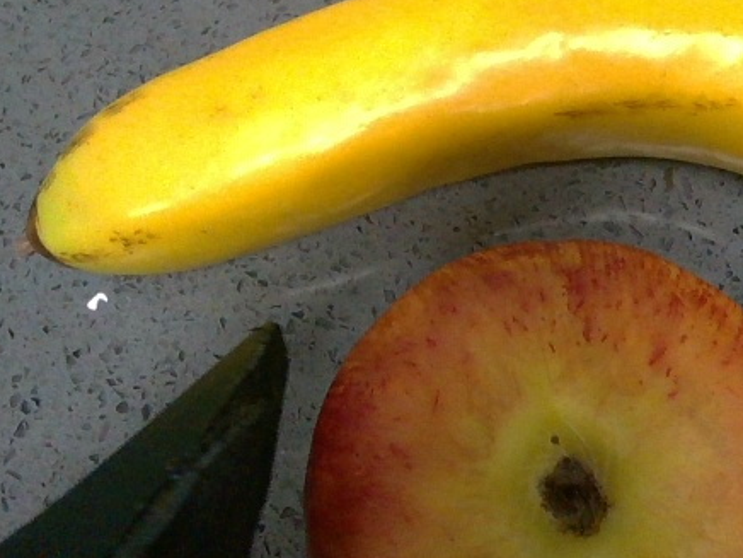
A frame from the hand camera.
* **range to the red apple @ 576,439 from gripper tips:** 3.4 cm
